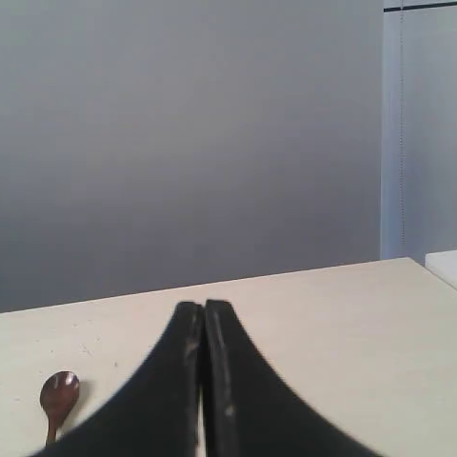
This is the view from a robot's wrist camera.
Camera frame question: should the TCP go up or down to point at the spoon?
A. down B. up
A
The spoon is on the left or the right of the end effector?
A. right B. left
B
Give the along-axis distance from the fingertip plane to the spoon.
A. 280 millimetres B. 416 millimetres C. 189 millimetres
A
